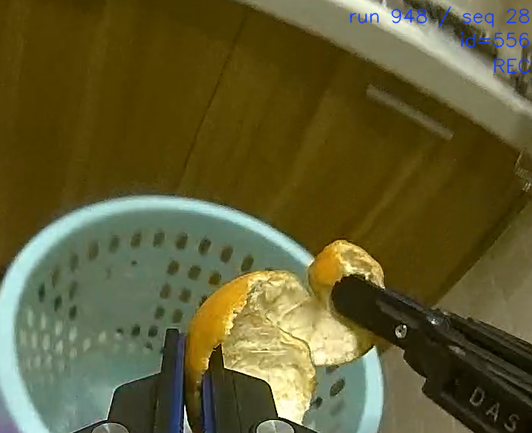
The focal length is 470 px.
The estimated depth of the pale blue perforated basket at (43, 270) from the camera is 12 inches.
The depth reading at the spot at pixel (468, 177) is 26 inches.
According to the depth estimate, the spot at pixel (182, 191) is 28 inches from the camera.
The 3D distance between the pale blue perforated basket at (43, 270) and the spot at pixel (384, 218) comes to 21 inches.
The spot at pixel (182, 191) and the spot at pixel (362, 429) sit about 20 inches from each other.
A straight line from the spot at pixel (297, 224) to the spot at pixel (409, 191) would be 7 inches long.
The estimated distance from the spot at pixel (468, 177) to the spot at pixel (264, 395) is 25 inches.
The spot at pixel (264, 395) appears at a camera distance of 4 inches.
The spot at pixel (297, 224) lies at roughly 29 inches from the camera.
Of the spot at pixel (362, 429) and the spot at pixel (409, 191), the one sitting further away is the spot at pixel (409, 191).
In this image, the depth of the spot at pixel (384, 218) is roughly 28 inches.
